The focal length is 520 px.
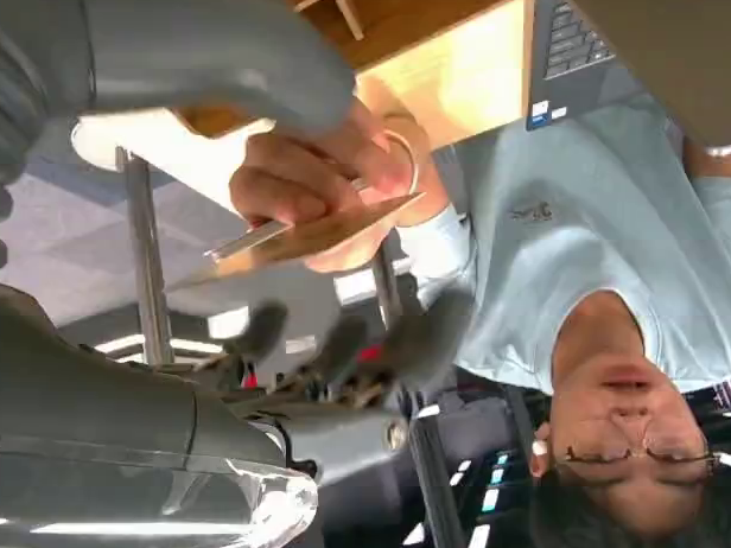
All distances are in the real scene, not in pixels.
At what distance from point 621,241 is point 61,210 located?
1.980 m

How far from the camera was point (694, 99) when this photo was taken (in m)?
0.234

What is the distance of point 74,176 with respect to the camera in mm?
1770

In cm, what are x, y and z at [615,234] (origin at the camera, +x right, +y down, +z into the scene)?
(32.9, -5.2, 68.3)

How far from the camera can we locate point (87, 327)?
3108 millimetres

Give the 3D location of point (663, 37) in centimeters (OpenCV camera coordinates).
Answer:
(15.7, -12.4, 27.2)

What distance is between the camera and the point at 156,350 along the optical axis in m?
1.404

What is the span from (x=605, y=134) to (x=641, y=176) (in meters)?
0.077

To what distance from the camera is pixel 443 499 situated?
3.272 meters

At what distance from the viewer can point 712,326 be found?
0.649 meters

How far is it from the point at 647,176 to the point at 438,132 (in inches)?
12.90

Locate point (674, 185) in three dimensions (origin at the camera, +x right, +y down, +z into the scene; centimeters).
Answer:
(42.1, -12.1, 70.7)

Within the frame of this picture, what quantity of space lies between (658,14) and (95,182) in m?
1.920

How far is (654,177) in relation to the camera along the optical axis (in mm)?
711

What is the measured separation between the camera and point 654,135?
73.7 centimetres

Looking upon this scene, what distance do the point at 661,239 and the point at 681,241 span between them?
0.102 feet

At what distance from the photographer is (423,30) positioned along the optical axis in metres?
0.236
